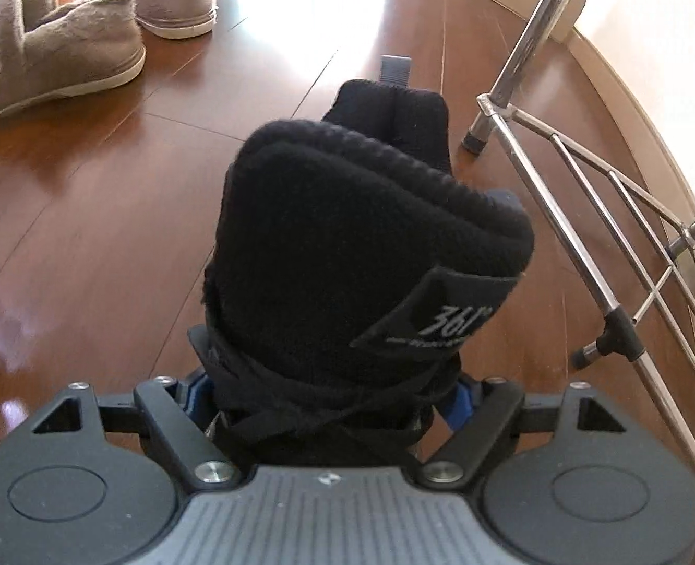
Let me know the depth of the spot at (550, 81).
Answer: It's 0.574 m away.
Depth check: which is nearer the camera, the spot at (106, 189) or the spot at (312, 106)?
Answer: The spot at (106, 189) is nearer.
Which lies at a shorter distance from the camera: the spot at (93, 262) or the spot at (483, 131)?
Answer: It's the spot at (93, 262).
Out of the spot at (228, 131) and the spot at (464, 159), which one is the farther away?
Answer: The spot at (464, 159), by depth.
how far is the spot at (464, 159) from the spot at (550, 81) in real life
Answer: Best guess: 0.431 m.
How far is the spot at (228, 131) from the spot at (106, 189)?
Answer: ~0.110 m
